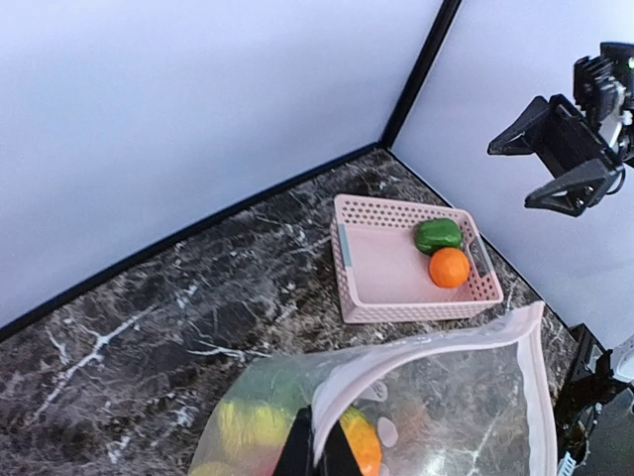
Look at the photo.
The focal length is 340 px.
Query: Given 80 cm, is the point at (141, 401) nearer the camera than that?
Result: yes
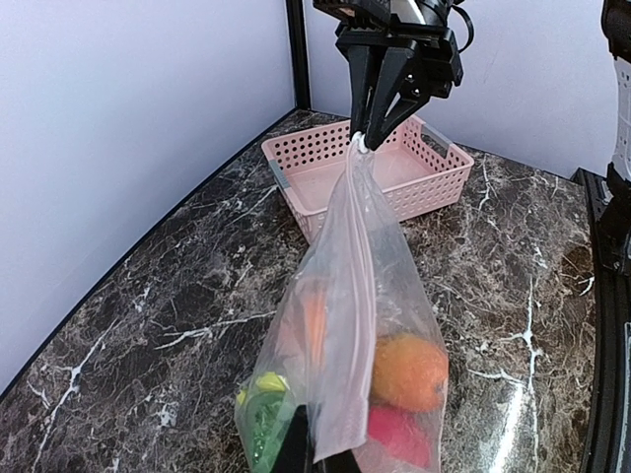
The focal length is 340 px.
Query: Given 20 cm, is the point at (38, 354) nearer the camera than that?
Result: no
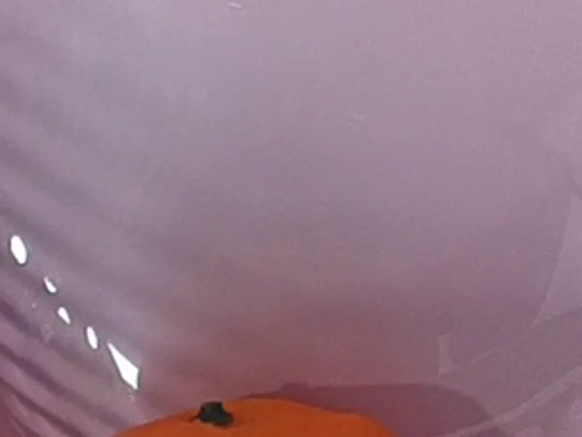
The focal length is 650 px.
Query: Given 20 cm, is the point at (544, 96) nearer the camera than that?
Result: yes
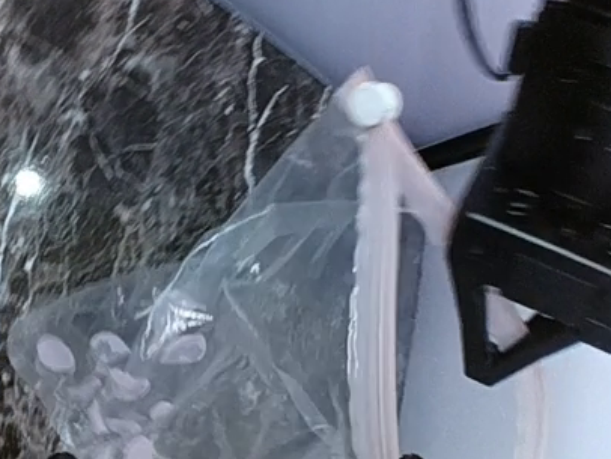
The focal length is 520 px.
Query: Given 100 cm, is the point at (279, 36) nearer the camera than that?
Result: yes
